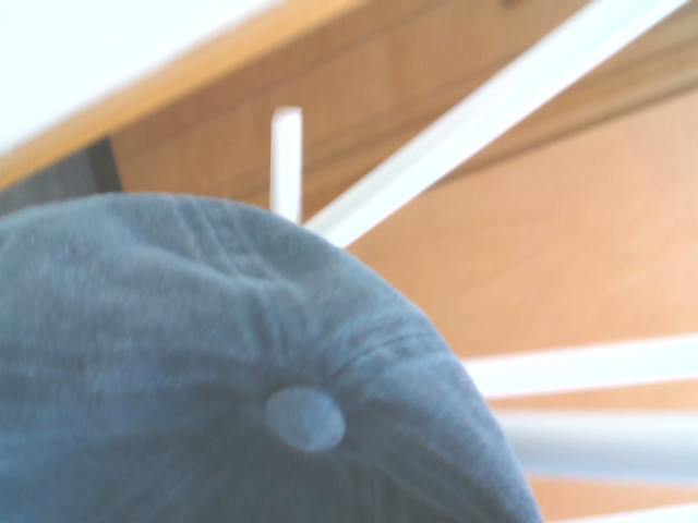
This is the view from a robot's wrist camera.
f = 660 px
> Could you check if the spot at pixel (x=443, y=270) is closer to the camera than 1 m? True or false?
false
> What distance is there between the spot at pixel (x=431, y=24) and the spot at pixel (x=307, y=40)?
approximately 0.40 m
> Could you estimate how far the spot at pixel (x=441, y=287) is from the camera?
approximately 1.84 m
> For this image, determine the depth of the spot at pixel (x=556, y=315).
approximately 1.71 m
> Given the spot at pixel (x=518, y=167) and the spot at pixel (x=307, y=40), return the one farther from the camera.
the spot at pixel (x=307, y=40)
